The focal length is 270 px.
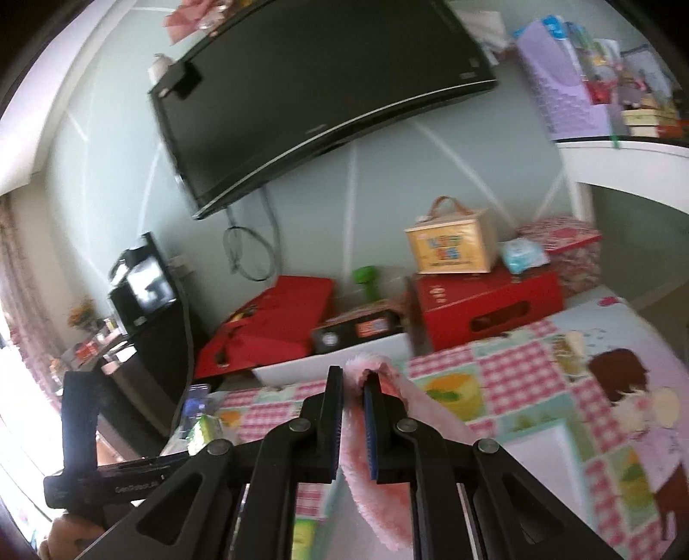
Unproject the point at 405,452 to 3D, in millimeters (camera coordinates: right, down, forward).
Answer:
(16, 44, 68)

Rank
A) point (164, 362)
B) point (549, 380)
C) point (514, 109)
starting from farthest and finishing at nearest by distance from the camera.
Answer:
point (164, 362) → point (514, 109) → point (549, 380)

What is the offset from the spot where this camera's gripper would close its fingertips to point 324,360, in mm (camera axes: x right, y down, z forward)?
(-58, 92, 456)

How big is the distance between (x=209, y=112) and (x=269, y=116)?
0.666 feet

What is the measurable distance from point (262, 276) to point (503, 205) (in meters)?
0.807

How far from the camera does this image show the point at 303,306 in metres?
0.697

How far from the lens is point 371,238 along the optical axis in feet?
2.501

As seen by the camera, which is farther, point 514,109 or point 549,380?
point 514,109

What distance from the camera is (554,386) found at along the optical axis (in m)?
0.283

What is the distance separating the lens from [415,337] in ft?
1.925

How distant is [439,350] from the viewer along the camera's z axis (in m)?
0.540

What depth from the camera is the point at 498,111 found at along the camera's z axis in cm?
50.8

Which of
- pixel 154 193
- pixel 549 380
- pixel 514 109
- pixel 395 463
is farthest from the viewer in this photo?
pixel 154 193

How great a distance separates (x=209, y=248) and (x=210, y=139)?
43.6 centimetres

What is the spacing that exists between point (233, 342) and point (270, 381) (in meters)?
0.208

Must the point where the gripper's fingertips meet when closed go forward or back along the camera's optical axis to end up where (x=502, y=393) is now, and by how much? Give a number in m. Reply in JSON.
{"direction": "forward", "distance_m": 0.198}

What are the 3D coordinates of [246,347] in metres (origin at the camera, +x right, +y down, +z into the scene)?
(-0.267, 0.113, 0.646)

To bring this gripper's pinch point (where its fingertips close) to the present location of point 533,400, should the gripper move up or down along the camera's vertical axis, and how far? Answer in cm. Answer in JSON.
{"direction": "down", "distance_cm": 9.9}

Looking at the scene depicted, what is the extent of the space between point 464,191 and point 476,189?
1.42 inches

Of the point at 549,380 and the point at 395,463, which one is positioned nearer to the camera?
the point at 395,463

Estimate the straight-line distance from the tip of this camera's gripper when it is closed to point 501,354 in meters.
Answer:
0.372

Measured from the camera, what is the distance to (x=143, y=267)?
2.569 ft

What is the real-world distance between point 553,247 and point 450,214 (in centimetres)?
27.6

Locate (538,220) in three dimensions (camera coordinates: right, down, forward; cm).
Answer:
(56.6, -25.1, 61.7)

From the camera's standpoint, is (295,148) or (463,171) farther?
(463,171)

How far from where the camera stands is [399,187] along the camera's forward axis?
0.679 meters

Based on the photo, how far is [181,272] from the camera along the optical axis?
92.7 centimetres
